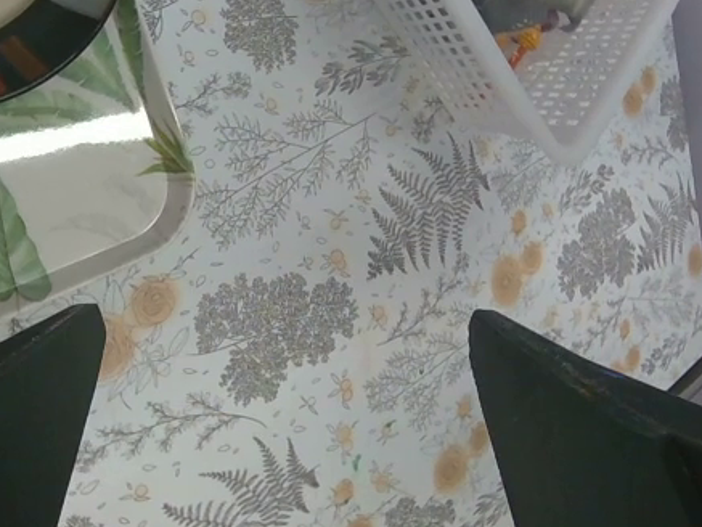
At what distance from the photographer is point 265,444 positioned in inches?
16.88

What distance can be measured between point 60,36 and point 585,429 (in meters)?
0.305

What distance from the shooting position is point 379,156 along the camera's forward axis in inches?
18.87

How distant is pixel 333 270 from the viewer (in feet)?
1.501

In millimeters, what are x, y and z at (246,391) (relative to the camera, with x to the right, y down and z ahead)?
(-70, 85, 417)

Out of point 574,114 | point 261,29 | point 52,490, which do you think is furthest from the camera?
point 574,114

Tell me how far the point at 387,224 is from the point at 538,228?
190 mm

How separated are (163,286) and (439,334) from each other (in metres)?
0.246

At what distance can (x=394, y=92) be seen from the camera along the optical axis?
0.485m

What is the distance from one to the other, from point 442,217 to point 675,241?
0.396 meters

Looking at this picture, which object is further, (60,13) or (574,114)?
(574,114)

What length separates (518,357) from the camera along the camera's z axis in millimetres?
123

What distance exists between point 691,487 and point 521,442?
0.050m

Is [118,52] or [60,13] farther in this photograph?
[118,52]

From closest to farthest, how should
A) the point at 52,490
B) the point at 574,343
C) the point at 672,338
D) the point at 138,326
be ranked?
the point at 52,490, the point at 138,326, the point at 574,343, the point at 672,338

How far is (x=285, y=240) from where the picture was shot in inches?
16.90

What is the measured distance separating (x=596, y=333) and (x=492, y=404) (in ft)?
1.929

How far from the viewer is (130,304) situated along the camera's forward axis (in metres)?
0.363

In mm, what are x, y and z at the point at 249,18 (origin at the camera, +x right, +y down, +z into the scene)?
(-66, -160, 403)

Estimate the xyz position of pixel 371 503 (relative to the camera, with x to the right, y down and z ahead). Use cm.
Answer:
(1.5, 18.5, 49.3)

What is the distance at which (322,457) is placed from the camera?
460 mm

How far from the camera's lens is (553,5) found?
485 millimetres

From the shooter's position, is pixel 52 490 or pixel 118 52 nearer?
pixel 52 490
